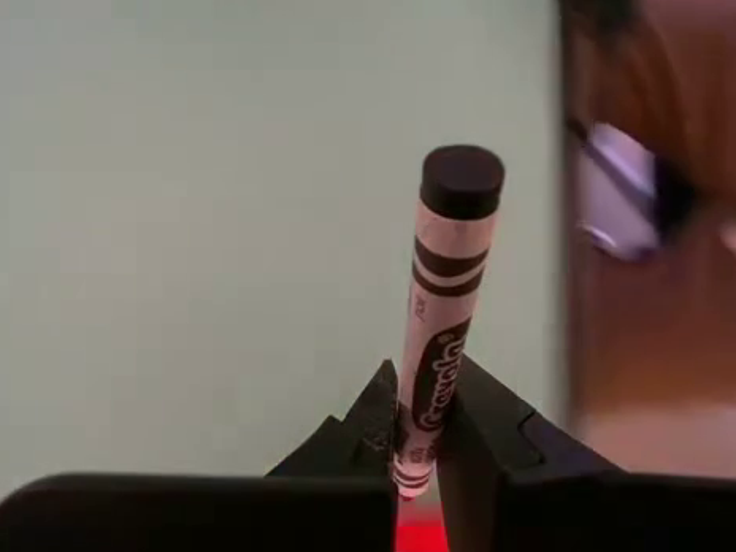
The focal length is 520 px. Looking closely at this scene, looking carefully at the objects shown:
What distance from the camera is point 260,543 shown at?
0.035 metres

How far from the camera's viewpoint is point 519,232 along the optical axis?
0.246 metres

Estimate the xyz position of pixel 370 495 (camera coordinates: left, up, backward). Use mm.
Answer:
(0, -15, -34)

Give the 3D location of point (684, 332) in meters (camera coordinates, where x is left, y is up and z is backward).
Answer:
(-0.157, -0.028, -0.261)

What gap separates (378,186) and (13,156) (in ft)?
0.474

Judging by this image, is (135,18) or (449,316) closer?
(449,316)

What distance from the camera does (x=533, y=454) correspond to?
0.063m

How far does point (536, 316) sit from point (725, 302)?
0.102 meters

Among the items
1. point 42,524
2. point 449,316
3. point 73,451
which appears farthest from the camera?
point 73,451

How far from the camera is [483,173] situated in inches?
2.40

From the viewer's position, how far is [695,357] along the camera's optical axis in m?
0.262

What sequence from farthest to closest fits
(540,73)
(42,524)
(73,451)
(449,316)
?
(540,73) → (73,451) → (449,316) → (42,524)

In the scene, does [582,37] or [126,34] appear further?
[582,37]

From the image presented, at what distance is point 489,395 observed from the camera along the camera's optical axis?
0.080 m

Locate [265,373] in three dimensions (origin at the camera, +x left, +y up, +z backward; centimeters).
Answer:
(4.3, -4.1, -21.1)

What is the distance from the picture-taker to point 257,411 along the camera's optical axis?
209mm

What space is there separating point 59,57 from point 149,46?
0.112ft

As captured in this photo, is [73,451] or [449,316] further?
[73,451]

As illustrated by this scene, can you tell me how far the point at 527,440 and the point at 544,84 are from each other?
0.741 feet

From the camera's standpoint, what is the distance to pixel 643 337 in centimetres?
25.7

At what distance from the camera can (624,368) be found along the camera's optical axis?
254 mm

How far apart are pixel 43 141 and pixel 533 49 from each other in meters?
0.220

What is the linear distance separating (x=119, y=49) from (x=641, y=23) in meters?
0.236
